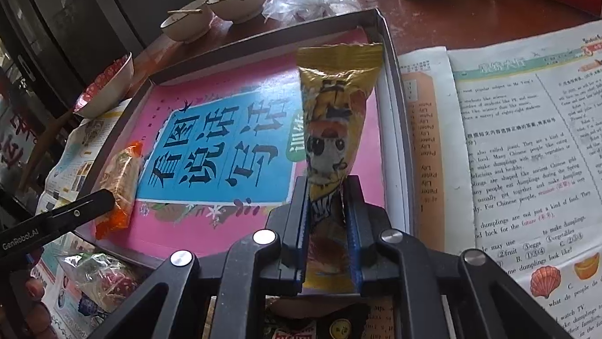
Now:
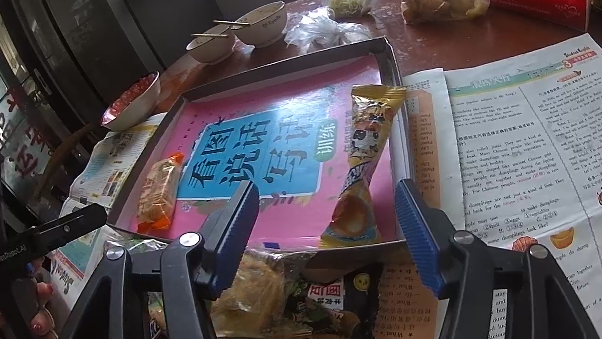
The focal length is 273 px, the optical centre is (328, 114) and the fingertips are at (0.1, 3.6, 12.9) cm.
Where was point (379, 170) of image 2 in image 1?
[369, 178]
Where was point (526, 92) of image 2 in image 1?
[544, 80]
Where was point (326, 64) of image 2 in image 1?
[307, 39]
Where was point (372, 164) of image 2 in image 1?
[347, 165]
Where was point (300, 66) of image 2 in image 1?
[277, 42]
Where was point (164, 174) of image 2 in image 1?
[120, 166]
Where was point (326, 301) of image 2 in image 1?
out of view
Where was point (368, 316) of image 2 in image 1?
out of view
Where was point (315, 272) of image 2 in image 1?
[288, 305]
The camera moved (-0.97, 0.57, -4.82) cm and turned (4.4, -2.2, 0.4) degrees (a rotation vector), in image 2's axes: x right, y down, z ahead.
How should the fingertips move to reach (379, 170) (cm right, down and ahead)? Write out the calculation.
Match in image 1: (369, 178)
Lens distortion: small
Corrected for the turn = (369, 178) rotated by (-4.4, 2.2, -0.4) degrees = (381, 201)
Disparity in y = 201 - 170 = 31 px
Pixels from centre = 201 - 114 = 87 px
Depth = (focal length × move down - pixels from centre × move ahead) / disparity = (273 × 0.57 - 87 × (-4.82)) / 31 = (155.61 - (-419.34)) / 31 = 574.95 / 31 = 18.5 cm
Right of the camera = (x - centre x) × depth / focal length = (379 - 328) × 18.5 / 273 = 3.5 cm
Down from the camera = (y - centre y) × depth / focal length = (170 - 114) × 18.5 / 273 = 3.8 cm
Offset = (right, down, depth) - fingertips = (3.5, 3.8, 18.5) - (0.1, 3.6, 12.9) = (3.4, 0.2, 5.6) cm
Between the fingers? no
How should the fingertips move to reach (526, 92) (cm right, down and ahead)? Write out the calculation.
Match in image 1: (544, 80)
Lens distortion: too large to triangulate
Depth by eye ≈ 21.1 cm
Right of the camera ≈ 19.0 cm
Down from the camera ≈ -2.1 cm
Offset = (right, down, depth) - fingertips = (19.0, -2.1, 21.1) - (0.1, 3.6, 12.9) = (18.9, -5.7, 8.2) cm
Between the fingers? no
